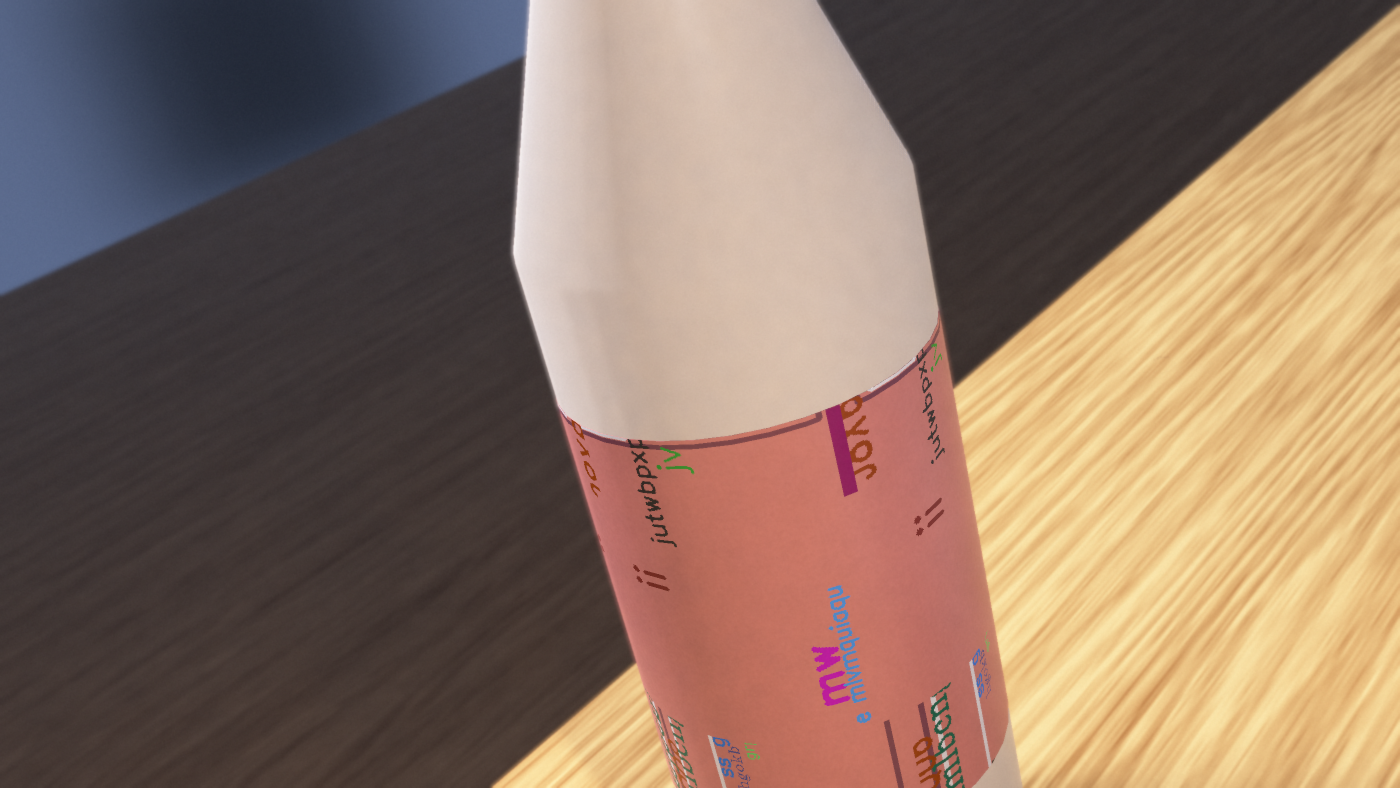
checking depth order, pixel [561, 347] or pixel [206, 441] nearer the camera? Reply in plain English. Pixel [561, 347], by the look of it.
Could you estimate how far pixel [681, 324] is from the camera? (Unit: inches) Reply in plain English. 7.8 inches from the camera.
Out of pixel [1295, 145] and pixel [1005, 751], which one is the farther away? Reply in plain English. Pixel [1295, 145] sits farther back.
Depth to pixel [339, 596], please. (Unit: inches) Reply in plain English. The depth is 92.3 inches.
What depth would a depth sensor at the camera report for pixel [588, 687]? (Unit: inches) Reply in plain English. It's about 77.9 inches away.
